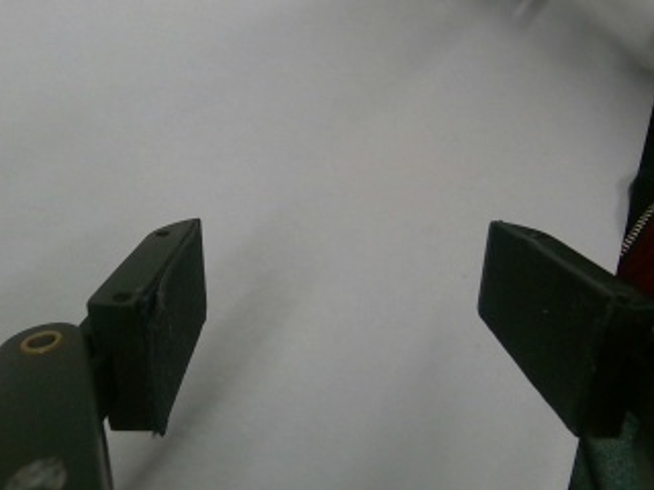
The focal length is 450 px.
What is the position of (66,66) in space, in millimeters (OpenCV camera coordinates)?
(-103, -71, 168)

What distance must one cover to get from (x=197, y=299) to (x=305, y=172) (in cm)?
10.4

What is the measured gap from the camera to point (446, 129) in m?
0.237

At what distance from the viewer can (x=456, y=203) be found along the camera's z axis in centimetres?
21.4

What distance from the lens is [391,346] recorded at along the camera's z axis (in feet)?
0.548

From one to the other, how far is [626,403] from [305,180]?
0.137 m

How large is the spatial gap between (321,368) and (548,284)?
8.7 cm

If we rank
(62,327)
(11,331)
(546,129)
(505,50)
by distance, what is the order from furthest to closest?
1. (505,50)
2. (546,129)
3. (11,331)
4. (62,327)

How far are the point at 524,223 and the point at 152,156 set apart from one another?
0.576ft

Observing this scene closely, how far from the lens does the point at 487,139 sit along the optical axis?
0.245 meters

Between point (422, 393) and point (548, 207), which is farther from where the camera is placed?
point (548, 207)

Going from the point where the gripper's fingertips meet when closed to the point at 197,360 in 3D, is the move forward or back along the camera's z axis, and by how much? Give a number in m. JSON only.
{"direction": "forward", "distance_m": 0.026}

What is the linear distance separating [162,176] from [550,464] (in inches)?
7.11

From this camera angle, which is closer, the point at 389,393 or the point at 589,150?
the point at 389,393

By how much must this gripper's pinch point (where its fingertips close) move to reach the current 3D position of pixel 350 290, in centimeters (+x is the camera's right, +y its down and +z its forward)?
(0.6, 1.6, 5.9)

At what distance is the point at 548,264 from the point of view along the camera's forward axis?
3.36 inches

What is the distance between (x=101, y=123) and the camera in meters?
0.163

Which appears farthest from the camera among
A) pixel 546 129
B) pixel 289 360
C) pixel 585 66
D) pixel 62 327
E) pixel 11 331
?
pixel 585 66

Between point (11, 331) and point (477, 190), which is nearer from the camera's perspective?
point (11, 331)

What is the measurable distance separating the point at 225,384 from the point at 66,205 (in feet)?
0.265

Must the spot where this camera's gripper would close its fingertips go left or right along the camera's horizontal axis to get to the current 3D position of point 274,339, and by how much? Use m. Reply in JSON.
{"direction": "left", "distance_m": 0.021}

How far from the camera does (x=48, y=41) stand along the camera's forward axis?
17.1 centimetres

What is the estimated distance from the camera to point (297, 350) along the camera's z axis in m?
0.152

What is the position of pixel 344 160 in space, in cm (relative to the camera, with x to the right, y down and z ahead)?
(0.7, -3.8, 20.0)

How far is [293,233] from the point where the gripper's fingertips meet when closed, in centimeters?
6.3

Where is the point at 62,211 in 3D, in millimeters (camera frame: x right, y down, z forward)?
(-89, -11, 143)

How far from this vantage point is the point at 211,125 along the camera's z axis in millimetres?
182
